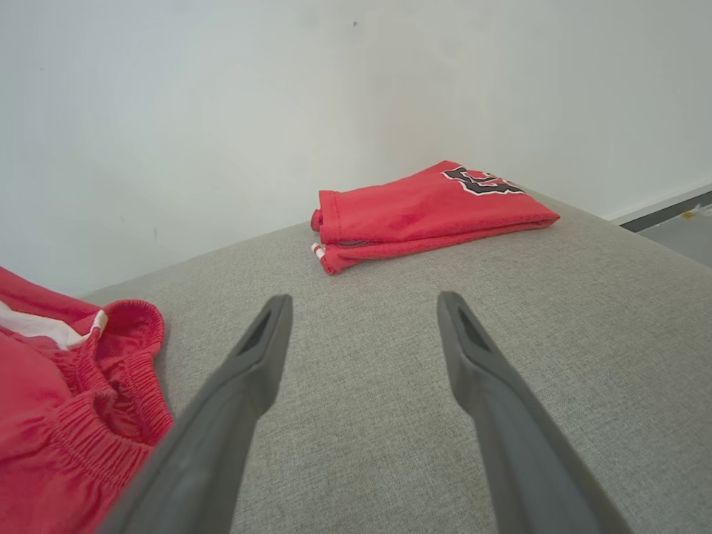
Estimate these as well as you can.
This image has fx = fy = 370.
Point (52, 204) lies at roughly 54 cm from the camera.
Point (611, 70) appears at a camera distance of 64 cm.
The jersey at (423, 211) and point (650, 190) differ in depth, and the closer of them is the jersey at (423, 211).
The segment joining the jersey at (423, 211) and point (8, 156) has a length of 57 cm.
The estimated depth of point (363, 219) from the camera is 33 cm.
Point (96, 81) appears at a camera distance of 50 cm.
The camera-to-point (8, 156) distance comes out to 51 cm.
